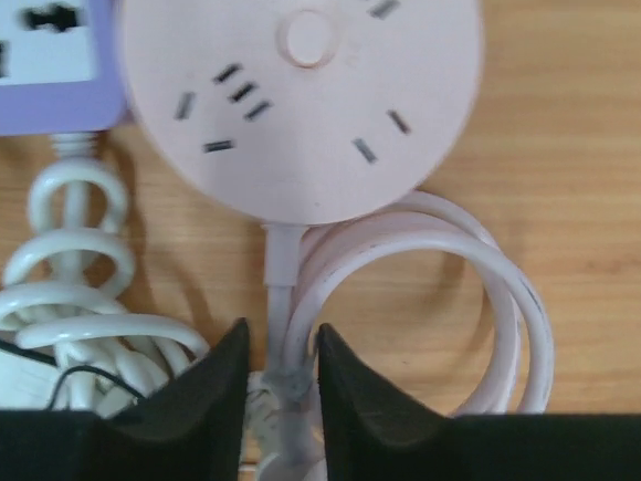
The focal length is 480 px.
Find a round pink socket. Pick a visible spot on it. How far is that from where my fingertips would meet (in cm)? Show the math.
Where the fingertips would meet: at (283, 324), depth ~ 14.9 cm
Round pink socket: at (305, 93), depth ~ 13.2 cm
Forward = object depth - fingertip depth = 13.2 - 14.9 = -1.7 cm
Right of the fingertips ~ 0.6 cm
Down from the fingertips ~ -6.6 cm
Total distance = sqrt(forward**2 + right**2 + down**2) = sqrt((-1.7)**2 + 0.6**2 + (-6.6)**2) = 6.8 cm
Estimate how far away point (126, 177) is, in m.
0.176
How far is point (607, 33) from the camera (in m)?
0.167
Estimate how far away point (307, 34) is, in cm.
12.6
